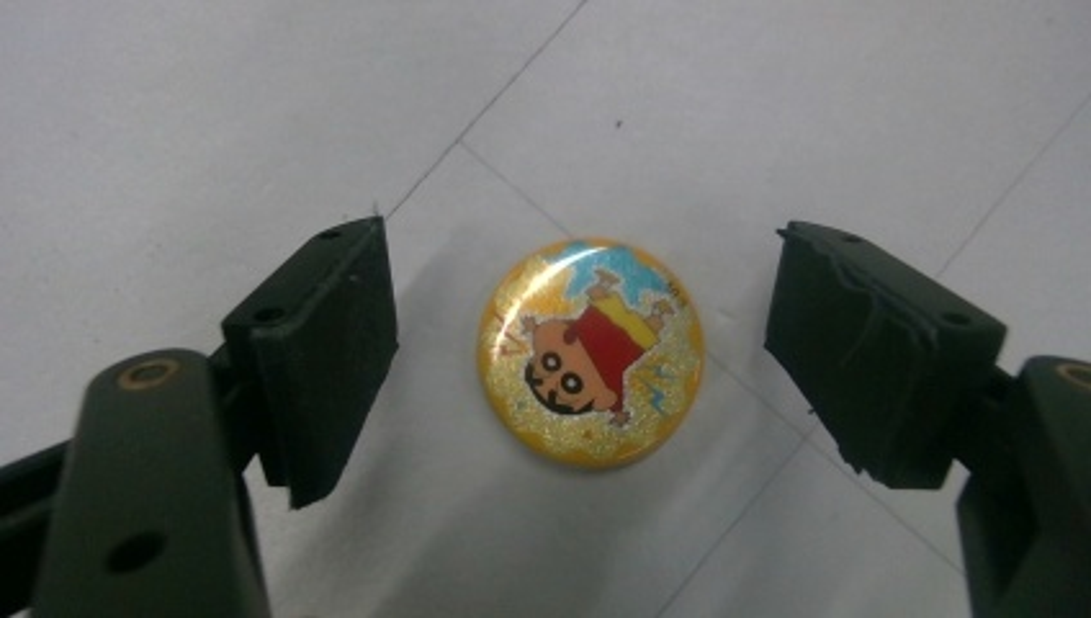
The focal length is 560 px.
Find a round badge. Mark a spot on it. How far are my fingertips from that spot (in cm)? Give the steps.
Where the fingertips would meet: at (570, 285), depth ≈ 10.8 cm
Round badge: at (593, 341), depth ≈ 10.6 cm
Forward = object depth − fingertip depth = 10.6 − 10.8 = -0.2 cm
Right of the fingertips ≈ 0.4 cm
Down from the fingertips ≈ 1.1 cm
Distance = √(forward² + right² + down²) = √((-0.2)² + 0.4² + 1.1²) = 1.2 cm
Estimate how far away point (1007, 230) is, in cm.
11.2
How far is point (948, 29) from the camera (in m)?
0.12
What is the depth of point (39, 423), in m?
0.11
